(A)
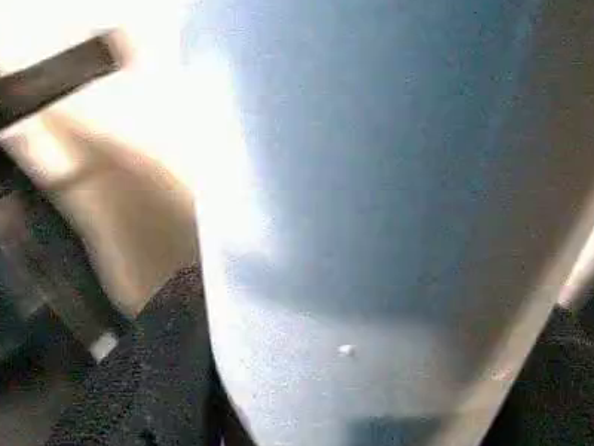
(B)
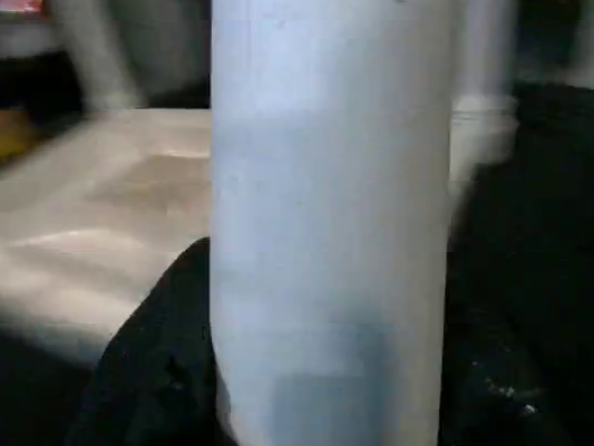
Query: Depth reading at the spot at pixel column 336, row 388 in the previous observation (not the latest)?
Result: It's roughly 6.7 cm from the lens.
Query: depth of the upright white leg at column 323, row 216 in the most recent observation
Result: Roughly 6.4 cm.
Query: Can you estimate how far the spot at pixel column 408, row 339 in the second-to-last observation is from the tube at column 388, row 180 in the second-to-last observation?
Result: 1.9 cm
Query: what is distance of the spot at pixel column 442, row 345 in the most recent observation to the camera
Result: I'd estimate 7.5 cm.
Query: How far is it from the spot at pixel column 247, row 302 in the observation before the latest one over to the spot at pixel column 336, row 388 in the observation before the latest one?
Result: That's roughly 1.4 cm.
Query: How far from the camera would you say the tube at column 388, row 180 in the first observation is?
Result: Somewhere near 5.2 cm.
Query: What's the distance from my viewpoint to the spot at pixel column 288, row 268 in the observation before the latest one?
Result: Close to 6.1 cm.
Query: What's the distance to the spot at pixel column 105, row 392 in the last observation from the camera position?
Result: The spot at pixel column 105, row 392 in the last observation sits about 6.5 cm away.
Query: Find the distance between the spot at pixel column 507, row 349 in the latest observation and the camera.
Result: It's 7.2 cm away.
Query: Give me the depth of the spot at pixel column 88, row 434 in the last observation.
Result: Maybe 6.0 cm.
